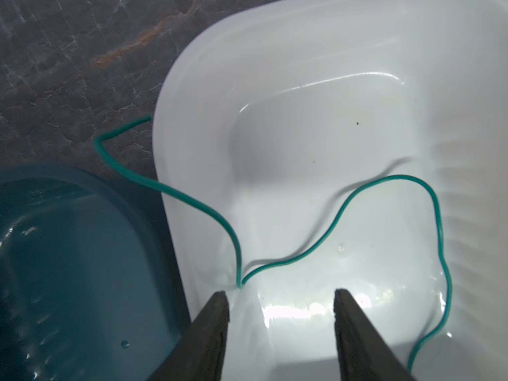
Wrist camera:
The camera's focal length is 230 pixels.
(1) How far ahead of the fingertips, along the gripper's axis, is the white tray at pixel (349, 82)? No need to be exact. Don't use digits.
Solution: nine centimetres
(2) Need to know: does aligning with the white tray require a leftward move of the jaws?
Solution: no
(3) you need to point at the white tray - up or down in your camera picture?
Solution: up
